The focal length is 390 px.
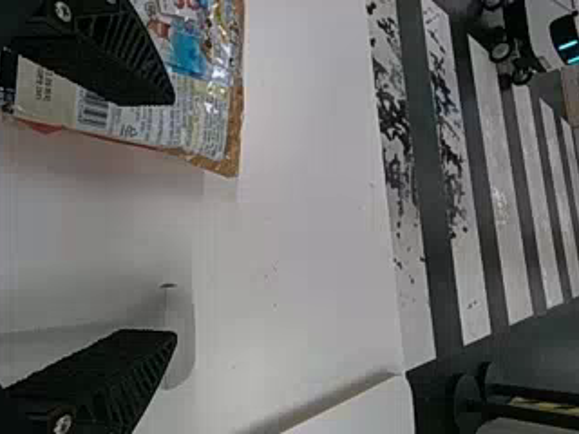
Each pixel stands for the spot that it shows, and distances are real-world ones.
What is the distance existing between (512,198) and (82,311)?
3444mm

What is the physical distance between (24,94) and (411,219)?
192.6cm

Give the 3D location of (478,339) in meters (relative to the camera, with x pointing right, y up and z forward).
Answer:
(1.155, -0.748, 2.309)

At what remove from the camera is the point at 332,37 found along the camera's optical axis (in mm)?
529

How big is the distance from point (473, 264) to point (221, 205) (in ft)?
7.90

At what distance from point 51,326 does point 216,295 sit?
124 mm

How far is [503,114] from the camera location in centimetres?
327.0

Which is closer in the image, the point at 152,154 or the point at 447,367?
the point at 152,154

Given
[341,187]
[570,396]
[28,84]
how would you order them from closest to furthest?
[28,84] → [341,187] → [570,396]

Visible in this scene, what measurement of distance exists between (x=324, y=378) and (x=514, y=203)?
3.27 metres

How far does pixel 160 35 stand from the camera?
0.30m

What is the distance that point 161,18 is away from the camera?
0.30m

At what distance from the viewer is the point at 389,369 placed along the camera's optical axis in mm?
498

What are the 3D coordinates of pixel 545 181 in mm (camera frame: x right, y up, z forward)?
(2646, 365, 3840)

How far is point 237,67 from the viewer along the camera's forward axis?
0.35 metres

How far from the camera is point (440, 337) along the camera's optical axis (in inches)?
79.28

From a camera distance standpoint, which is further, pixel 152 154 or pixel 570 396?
pixel 570 396

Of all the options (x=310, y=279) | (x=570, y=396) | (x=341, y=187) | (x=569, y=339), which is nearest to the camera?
(x=310, y=279)

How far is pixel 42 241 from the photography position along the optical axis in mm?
277

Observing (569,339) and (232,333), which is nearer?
(232,333)

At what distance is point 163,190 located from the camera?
33.8cm

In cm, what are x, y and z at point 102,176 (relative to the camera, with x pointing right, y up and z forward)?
(-14.1, 3.1, 30.8)

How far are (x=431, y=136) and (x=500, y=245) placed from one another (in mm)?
1079
